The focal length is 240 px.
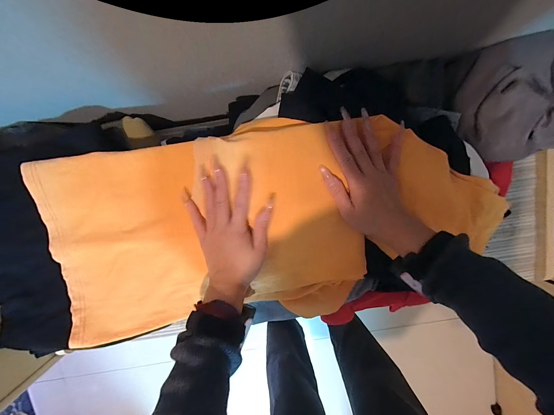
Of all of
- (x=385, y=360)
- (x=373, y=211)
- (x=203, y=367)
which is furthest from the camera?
(x=385, y=360)

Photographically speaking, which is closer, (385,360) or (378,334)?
(385,360)

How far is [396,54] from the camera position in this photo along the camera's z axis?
36.0 cm

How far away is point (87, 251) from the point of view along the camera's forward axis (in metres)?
0.34

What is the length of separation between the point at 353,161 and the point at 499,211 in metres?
0.28

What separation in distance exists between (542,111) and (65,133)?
2.332ft

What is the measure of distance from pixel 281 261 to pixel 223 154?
0.16m

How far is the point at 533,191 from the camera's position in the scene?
44.1cm

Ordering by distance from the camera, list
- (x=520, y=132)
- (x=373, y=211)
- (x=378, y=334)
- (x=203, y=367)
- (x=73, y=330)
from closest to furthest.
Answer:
(x=203, y=367) < (x=373, y=211) < (x=73, y=330) < (x=520, y=132) < (x=378, y=334)

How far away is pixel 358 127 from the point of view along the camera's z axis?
0.31 meters

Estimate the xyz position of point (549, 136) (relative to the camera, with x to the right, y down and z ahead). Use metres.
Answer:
(0.438, -0.115, 0.385)

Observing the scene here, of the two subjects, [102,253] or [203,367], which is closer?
[203,367]

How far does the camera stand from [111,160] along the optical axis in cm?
30.7

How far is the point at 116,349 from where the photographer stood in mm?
1190

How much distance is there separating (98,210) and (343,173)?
0.33m

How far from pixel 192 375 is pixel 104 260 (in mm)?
210

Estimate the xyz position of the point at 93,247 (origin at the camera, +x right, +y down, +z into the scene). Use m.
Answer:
(-0.257, 0.056, 0.335)

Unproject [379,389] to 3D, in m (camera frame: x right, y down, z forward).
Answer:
(0.217, 0.387, 0.509)

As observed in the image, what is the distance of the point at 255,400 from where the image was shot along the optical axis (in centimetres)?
57.7

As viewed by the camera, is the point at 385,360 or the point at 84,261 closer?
the point at 84,261

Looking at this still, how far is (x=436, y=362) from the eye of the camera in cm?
88.6

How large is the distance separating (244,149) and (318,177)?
0.10 m

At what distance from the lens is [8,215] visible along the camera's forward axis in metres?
0.33
